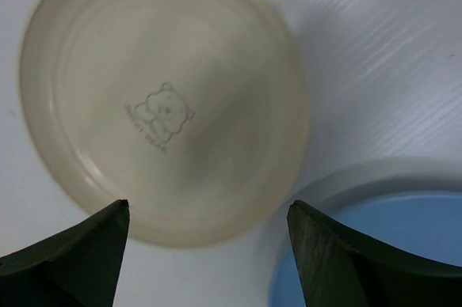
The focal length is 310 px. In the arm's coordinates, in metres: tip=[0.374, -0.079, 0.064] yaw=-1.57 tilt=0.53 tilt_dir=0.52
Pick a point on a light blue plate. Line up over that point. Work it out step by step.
Light blue plate: pixel (420, 224)
Going straight down, the gripper lands at: (239, 152)
Gap right in the image ≈ 0.119 m
Gap up in the image ≈ -0.037 m
Image right, in the arm's axes = (cos(yaw), sin(yaw)) = (cos(-1.57), sin(-1.57)) = (0.001, -1.000)
Image up, in the arm's axes = (-sin(yaw), cos(yaw)) = (1.000, 0.001)
Move = gap right × image right + gap up × image up = 0.119 × (0.001, -1.000) + (-0.037) × (1.000, 0.001) = (-0.037, -0.119) m
New position = tip + move = (0.374, -0.079) + (-0.037, -0.119) = (0.337, -0.198) m
Distance to move = √((-0.037)² + (-0.119)²) = 0.125 m
Lined up before the move (within 0.02 m)? 0.125 ≥ 0.02, so no
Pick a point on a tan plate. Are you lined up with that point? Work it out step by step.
Tan plate: pixel (165, 102)
Going straight down, the gripper lands at: (239, 152)
Gap right in the image ≈ -0.053 m
Gap up in the image ≈ 0.032 m
Image right, in the arm's axes = (cos(yaw), sin(yaw)) = (cos(-1.57), sin(-1.57)) = (0.001, -1.000)
Image up, in the arm's axes = (-sin(yaw), cos(yaw)) = (1.000, 0.001)
Move = gap right × image right + gap up × image up = -0.053 × (0.001, -1.000) + 0.032 × (1.000, 0.001) = (0.032, 0.053) m
New position = tip + move = (0.374, -0.079) + (0.032, 0.053) = (0.406, -0.026) m
Distance to move = √(0.032² + 0.053²) = 0.062 m
Lined up (within 0.02 m)? 0.062 ≥ 0.02, so no
